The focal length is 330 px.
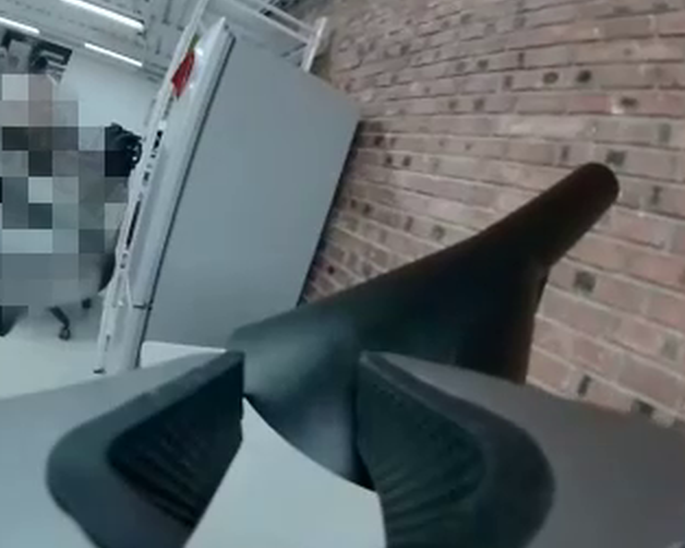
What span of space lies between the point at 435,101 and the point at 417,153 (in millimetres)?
167

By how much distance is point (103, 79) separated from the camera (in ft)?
13.19

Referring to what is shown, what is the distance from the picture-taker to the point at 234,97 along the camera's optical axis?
0.77 meters

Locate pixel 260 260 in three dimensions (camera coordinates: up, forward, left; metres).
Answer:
(0.036, 1.029, 0.258)

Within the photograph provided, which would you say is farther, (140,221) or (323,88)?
(140,221)

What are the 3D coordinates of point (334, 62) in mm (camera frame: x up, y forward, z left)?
(975, 1316, 15)

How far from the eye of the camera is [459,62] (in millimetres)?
798

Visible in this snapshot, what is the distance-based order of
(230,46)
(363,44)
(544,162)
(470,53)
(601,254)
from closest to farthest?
(601,254), (544,162), (230,46), (470,53), (363,44)

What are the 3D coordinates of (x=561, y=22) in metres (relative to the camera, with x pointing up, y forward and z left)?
(0.546, 0.564, -0.548)

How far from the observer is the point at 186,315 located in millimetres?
955

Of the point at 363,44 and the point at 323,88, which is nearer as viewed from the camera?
the point at 323,88

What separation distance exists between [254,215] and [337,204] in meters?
0.35

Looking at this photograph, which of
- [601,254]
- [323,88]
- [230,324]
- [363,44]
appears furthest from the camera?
[363,44]

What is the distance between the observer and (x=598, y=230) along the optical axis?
0.55 meters

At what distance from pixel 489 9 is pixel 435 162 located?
485mm

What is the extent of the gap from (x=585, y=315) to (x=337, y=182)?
2.619 feet

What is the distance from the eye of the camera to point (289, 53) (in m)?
1.49

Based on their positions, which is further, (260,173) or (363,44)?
(363,44)

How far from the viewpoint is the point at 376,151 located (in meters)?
1.05

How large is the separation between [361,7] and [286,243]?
116.8 centimetres

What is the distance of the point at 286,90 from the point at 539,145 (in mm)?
688

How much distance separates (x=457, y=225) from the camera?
2.616 feet

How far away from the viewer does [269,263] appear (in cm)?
105.1
